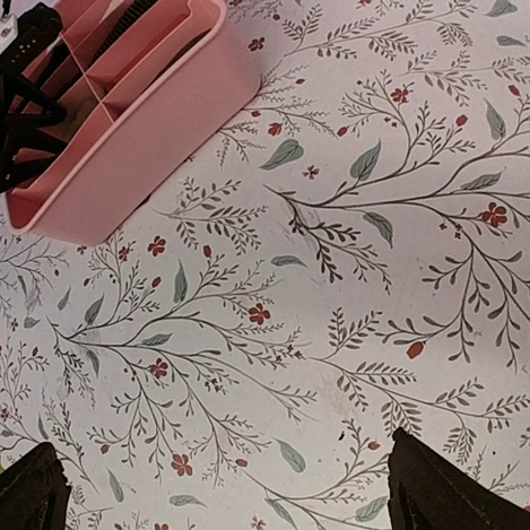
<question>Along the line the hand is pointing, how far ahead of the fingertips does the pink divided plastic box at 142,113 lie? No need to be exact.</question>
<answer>~8 inches</answer>
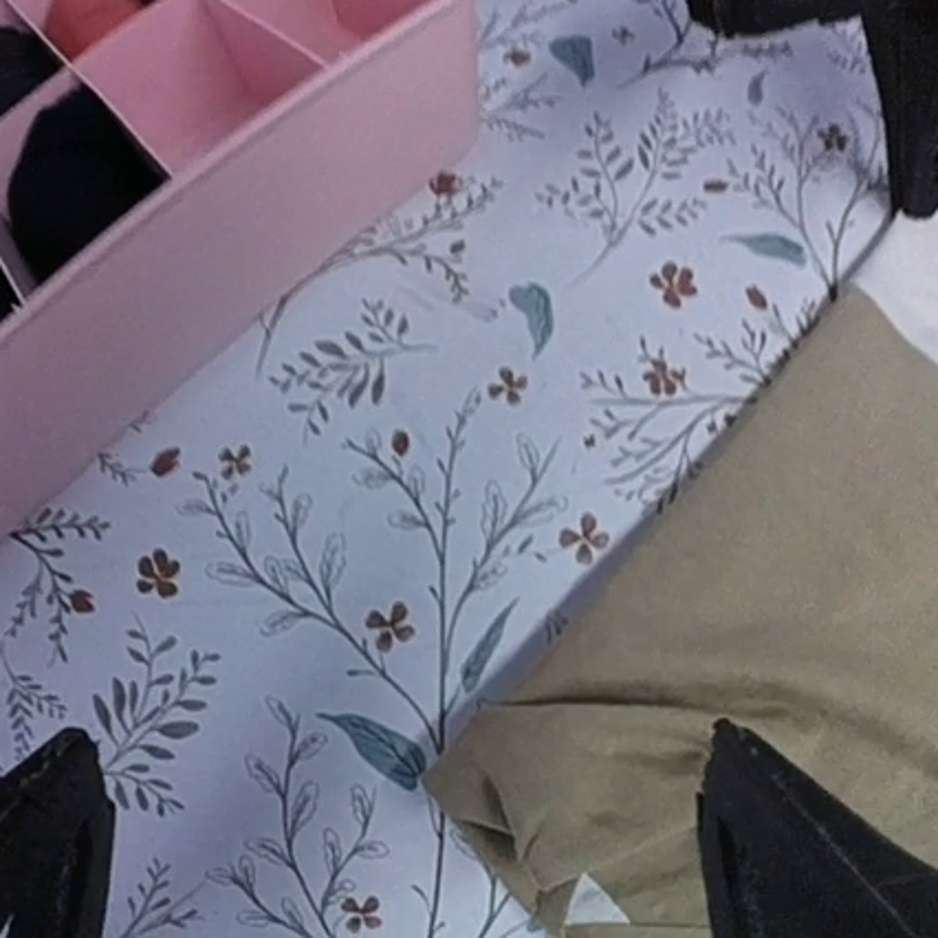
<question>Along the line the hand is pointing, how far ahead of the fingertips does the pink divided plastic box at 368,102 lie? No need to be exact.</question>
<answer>~7 inches</answer>
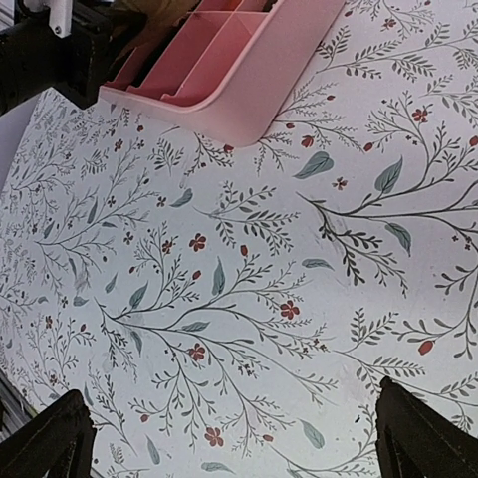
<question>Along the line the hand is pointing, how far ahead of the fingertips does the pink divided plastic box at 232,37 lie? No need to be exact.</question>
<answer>~10 inches</answer>
